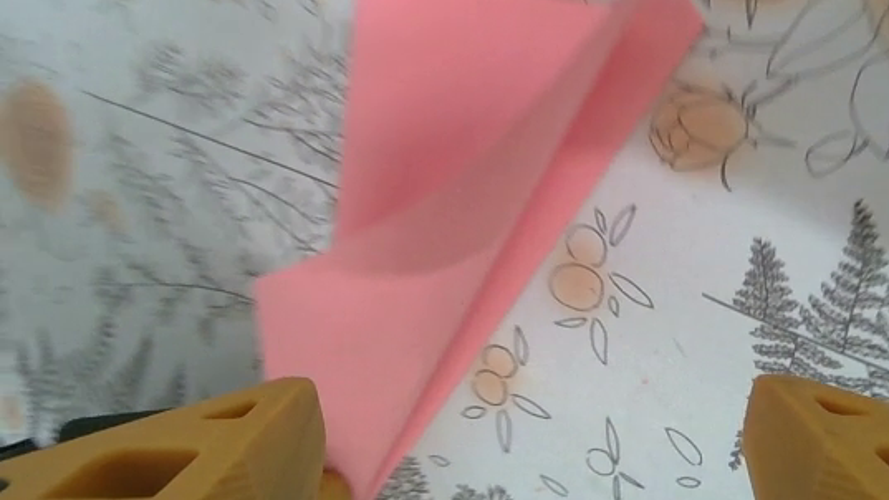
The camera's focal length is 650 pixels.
Distance the end effector must still advance to draw level with the pink paper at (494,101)? [centimeters] Format: JSON

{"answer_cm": 7}

Gripper needs to face the pink paper. What's the shift across and up/down? [centimeters] Format: JSON Use signs: + is right and down.

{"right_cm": -1, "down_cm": -2}

